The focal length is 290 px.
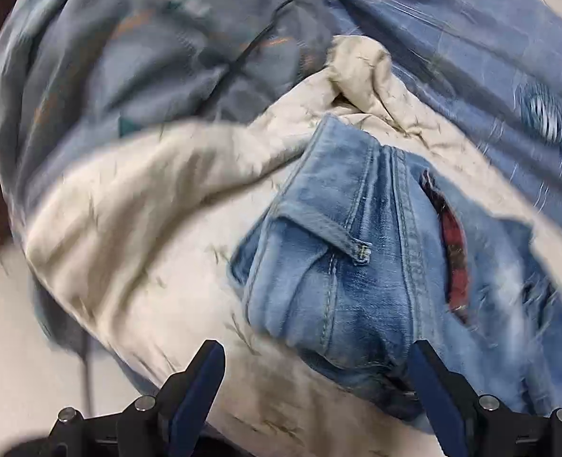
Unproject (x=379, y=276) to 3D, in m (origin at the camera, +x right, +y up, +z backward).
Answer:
(0.046, -0.022, -0.129)

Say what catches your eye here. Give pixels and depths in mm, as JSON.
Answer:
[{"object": "grey patterned blanket", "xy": [135, 60], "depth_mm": 164}, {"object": "jeans", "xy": [363, 264], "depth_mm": 131}]

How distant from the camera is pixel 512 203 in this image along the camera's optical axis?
358 mm

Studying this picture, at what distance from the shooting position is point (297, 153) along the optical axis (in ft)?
0.800

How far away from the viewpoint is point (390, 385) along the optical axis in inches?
5.14

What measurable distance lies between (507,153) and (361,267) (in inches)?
18.35

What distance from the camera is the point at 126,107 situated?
16.3cm

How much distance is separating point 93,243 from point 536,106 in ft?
2.098

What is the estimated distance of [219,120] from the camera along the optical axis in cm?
22.6

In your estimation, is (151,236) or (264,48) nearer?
(151,236)

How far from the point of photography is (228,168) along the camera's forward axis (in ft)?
0.598

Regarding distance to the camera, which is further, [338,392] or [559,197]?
[559,197]

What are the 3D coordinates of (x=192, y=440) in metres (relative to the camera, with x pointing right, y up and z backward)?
(-0.029, -0.062, -0.068)

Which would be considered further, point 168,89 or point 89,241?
point 168,89

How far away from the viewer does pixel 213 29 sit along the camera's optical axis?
22.1cm

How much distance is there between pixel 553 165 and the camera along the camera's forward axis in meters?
0.348

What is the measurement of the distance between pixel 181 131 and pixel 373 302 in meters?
0.141

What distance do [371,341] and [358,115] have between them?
0.291 m
